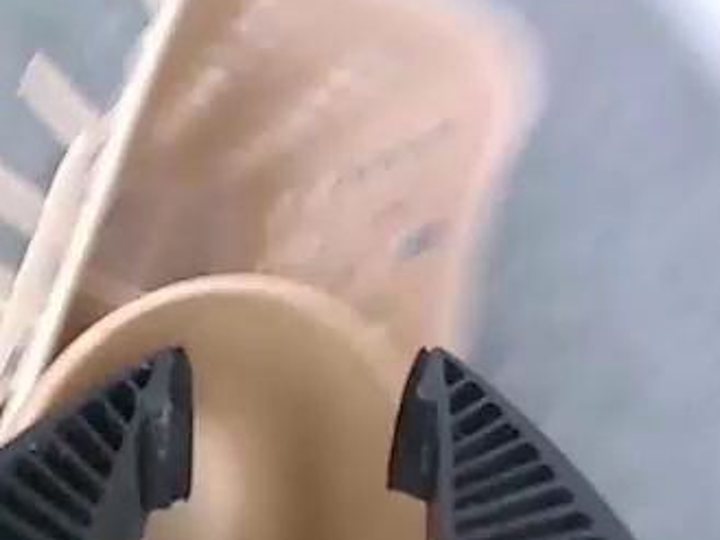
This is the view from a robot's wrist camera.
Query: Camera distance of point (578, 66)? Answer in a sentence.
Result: Point (578, 66) is at a depth of 45 cm.
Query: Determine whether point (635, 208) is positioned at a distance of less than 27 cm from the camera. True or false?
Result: False.
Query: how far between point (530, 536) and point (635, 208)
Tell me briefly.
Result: Straight-line distance, point (530, 536) to point (635, 208): 36 cm.
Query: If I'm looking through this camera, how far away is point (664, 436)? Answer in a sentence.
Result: Along the camera's viewing axis, point (664, 436) is 44 cm out.
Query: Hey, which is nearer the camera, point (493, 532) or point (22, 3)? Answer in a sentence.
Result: Of point (493, 532) and point (22, 3), the lower depth value goes to point (493, 532).
